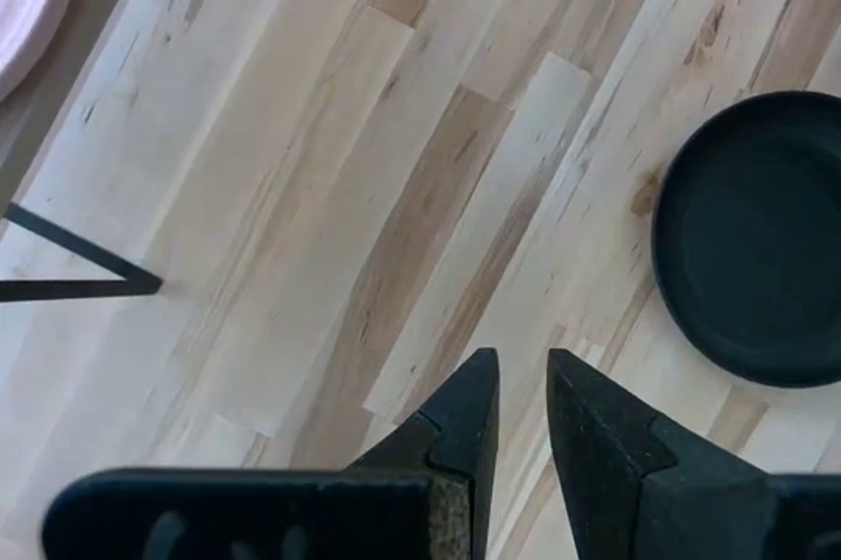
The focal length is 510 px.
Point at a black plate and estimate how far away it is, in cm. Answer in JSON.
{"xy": [795, 234], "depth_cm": 35.3}
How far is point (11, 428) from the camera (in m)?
0.337
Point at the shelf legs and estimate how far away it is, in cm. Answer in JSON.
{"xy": [111, 262], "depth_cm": 33.7}
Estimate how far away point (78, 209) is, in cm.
33.7
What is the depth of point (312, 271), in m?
0.345
